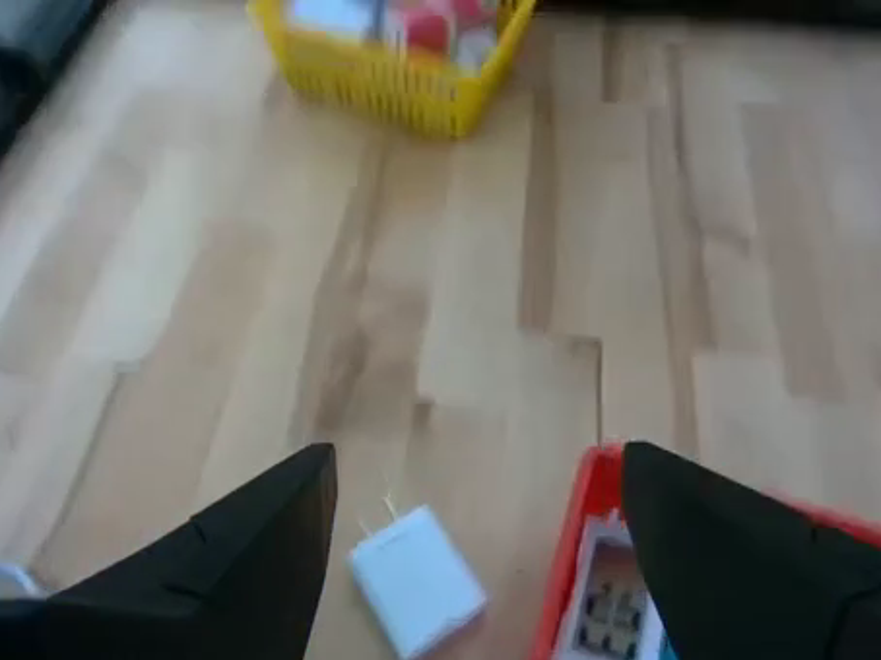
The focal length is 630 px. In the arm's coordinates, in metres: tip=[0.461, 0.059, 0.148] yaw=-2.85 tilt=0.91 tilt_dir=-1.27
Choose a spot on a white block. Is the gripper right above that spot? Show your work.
White block: at (416, 581)
Where the gripper would land: (463, 609)
Offset right in the picture ≈ -0.017 m
Offset up in the picture ≈ 0.009 m
Picture right, in the arm's axes = (cos(yaw), sin(yaw)) = (cos(-2.85), sin(-2.85)) = (-0.958, -0.287)
Picture up, in the arm's axes = (-sin(yaw), cos(yaw)) = (0.287, -0.958)
Move = offset right · picture right + offset up · picture up = -0.017 · (-0.958, -0.287) + 0.009 · (0.287, -0.958) = (0.019, -0.004) m
New position = tip + move = (0.461, 0.059) + (0.019, -0.004) = (0.480, 0.055) m
Distance to move = √(0.019² + (-0.004)²) = 0.019 m
Lined up (within 0.02 m)? 0.019 < 0.02, so yes
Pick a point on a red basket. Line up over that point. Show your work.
Red basket: at (598, 484)
Where the gripper would land: (463, 609)
Offset right in the picture ≈ 0.052 m
Offset up in the picture ≈ 0.043 m
Picture right, in the arm's axes = (cos(yaw), sin(yaw)) = (cos(-2.85), sin(-2.85)) = (-0.958, -0.287)
Picture up, in the arm's axes = (-sin(yaw), cos(yaw)) = (0.287, -0.958)
Move = offset right · picture right + offset up · picture up = 0.052 · (-0.958, -0.287) + 0.043 · (0.287, -0.958) = (-0.037, -0.056) m
New position = tip + move = (0.461, 0.059) + (-0.037, -0.056) = (0.424, 0.003) m
Distance to move = √((-0.037)² + (-0.056)²) = 0.067 m
Lined up already (within 0.02 m)? 0.067 ≥ 0.02, so no
